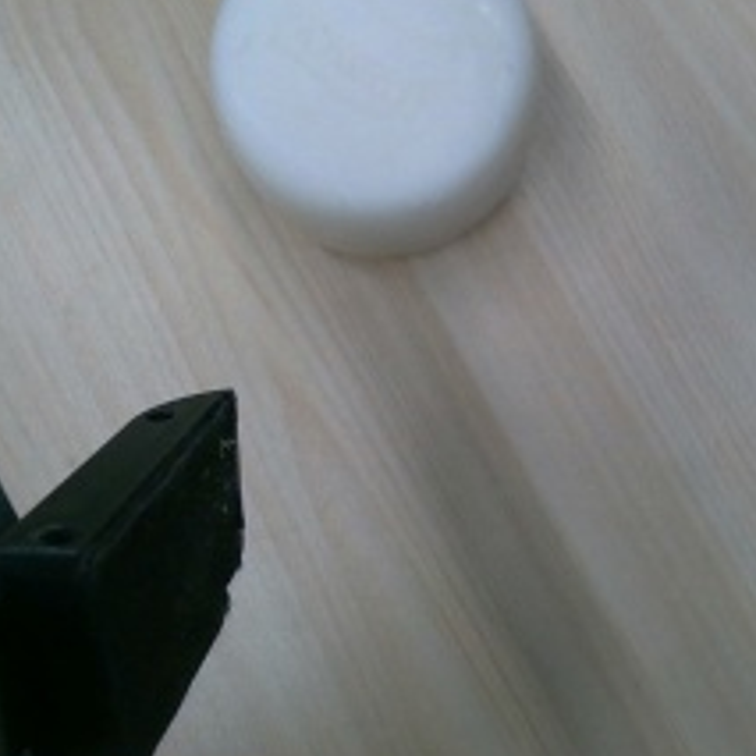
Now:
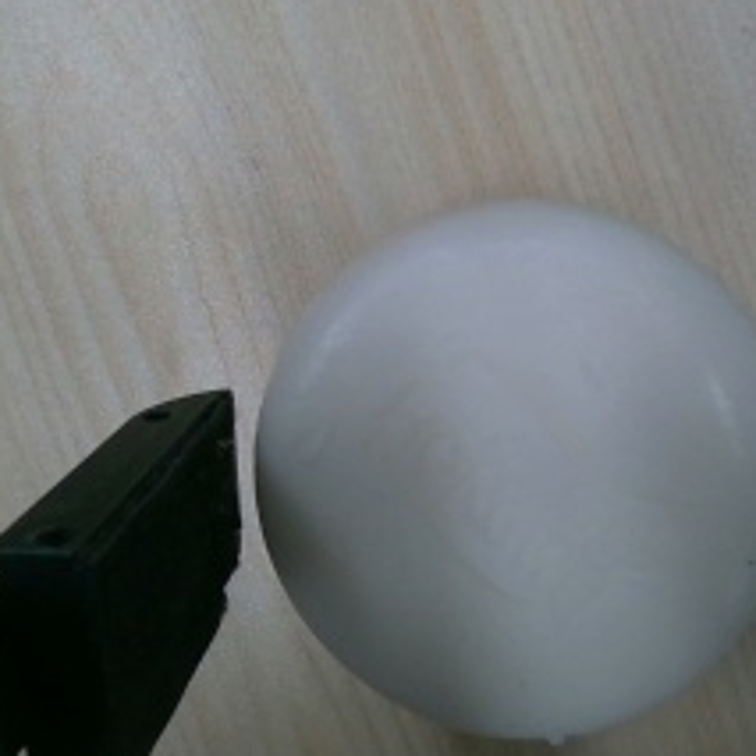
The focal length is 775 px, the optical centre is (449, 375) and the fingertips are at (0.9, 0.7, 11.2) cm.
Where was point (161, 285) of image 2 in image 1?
[138, 78]
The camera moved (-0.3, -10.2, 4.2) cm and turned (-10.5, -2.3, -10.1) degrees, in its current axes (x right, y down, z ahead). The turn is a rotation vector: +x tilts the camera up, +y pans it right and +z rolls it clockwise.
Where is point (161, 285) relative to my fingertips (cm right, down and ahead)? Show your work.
In image 1: (138, 78)
Lens distortion: small
Corrected for the turn = (138, 78) rotated by (10.5, 2.3, 10.1) degrees = (219, -147)
Disparity in y = -147 - 285 = -432 px
Pixels from centre = -147 - 375 = -522 px
Depth = (focal length · move down - pixels from centre · move ahead) / disparity = (775 · (-10.2) - (-522) · 4.2) / (-432) = (-7905 - (-2192.4)) / (-432) = -5712.6 / (-432) = 13.2 cm
Right of the camera = (x - centre x) · depth / focal length = (161 - 449) · 13.2 / 775 = -4.9 cm
Down from the camera = (y - centre y) · depth / focal length = (285 - 375) · 13.2 / 775 = -1.5 cm
Offset = (right, down, depth) - fingertips = (-4.9, -1.5, 13.2) - (0.9, 0.7, 11.2) = (-5.8, -2.2, 2.0) cm
Would the fingertips close on that exact spot? no
